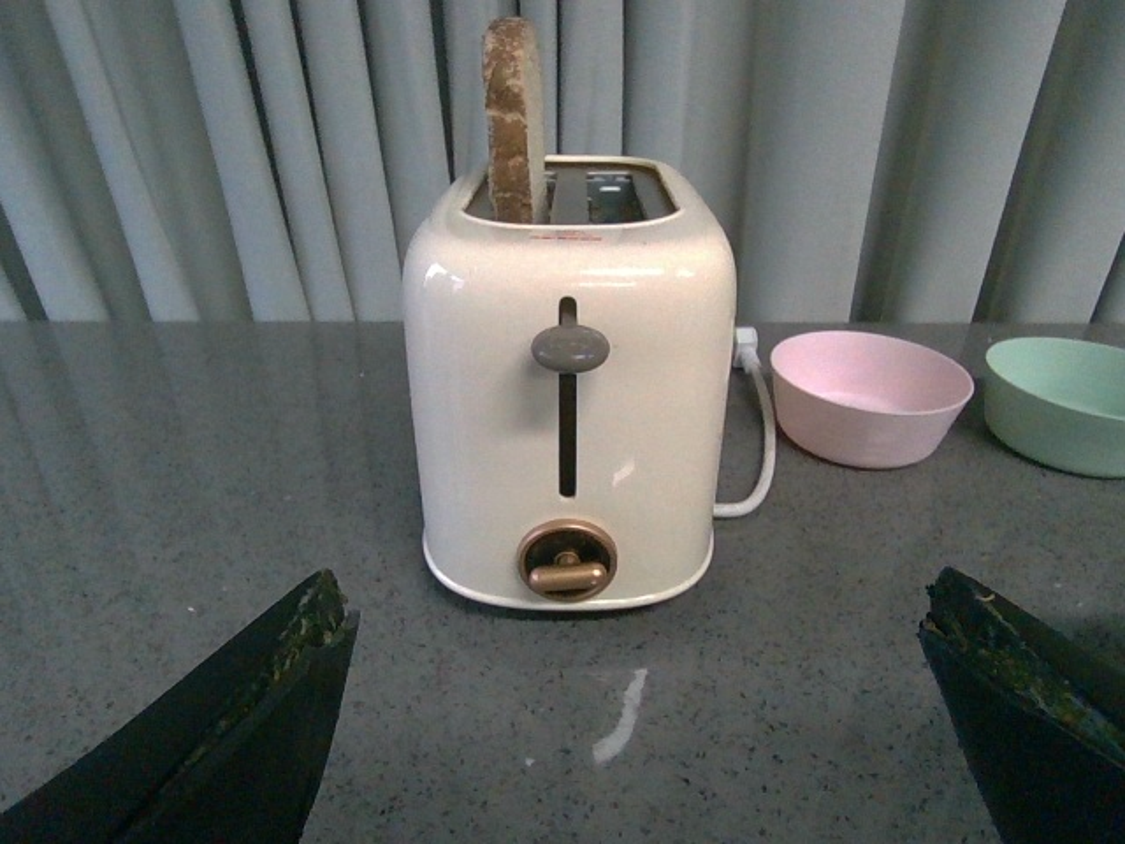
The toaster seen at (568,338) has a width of 11.8 cm.
